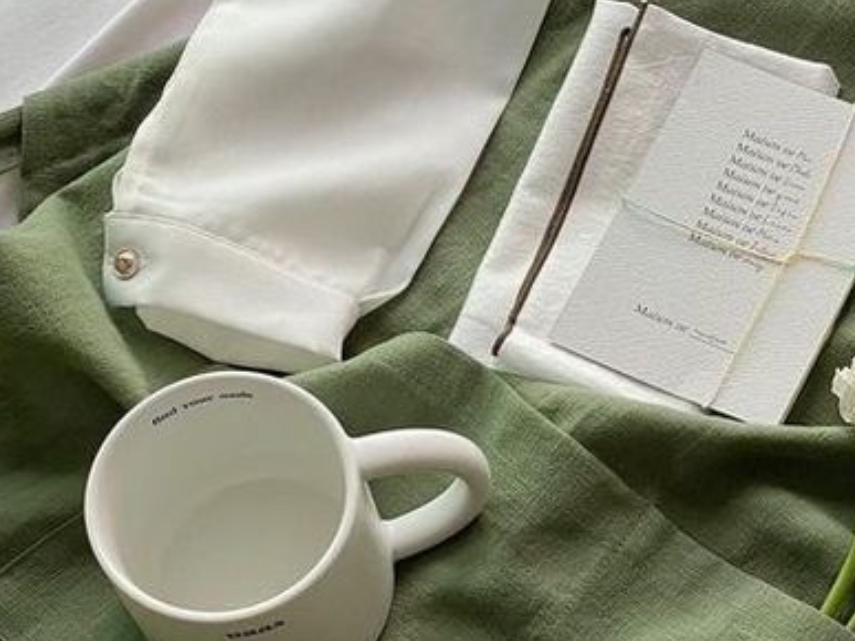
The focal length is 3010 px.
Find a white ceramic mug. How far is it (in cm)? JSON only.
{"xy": [264, 531], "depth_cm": 93.9}
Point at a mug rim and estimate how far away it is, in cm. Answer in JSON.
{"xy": [257, 604], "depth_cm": 90.5}
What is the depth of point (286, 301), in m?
1.005
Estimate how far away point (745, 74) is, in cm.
105.2
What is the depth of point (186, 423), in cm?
92.5
